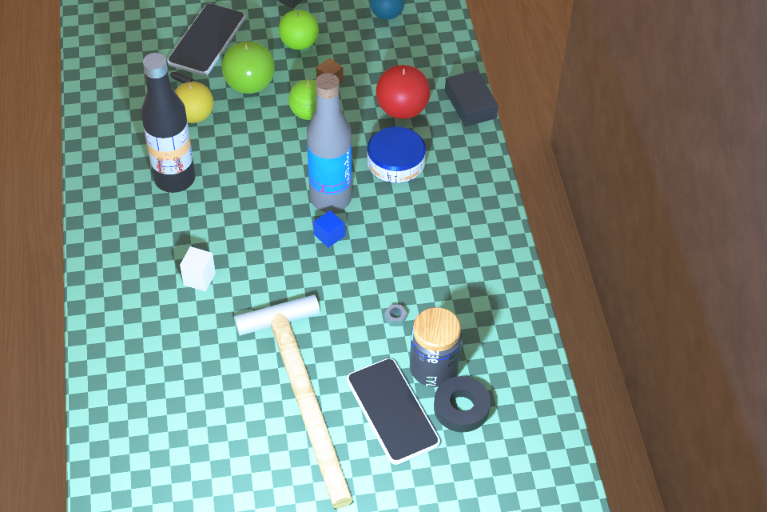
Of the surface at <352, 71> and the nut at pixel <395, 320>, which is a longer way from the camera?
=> the surface at <352, 71>
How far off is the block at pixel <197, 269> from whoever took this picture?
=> about 1.75 meters
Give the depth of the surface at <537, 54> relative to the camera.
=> about 3.32 meters
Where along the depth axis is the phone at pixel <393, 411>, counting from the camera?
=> about 1.67 meters
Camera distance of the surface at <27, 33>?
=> about 3.34 meters
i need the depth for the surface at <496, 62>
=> about 3.30 meters
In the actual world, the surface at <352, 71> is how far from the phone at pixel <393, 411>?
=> about 0.61 meters
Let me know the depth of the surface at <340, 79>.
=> about 2.02 meters
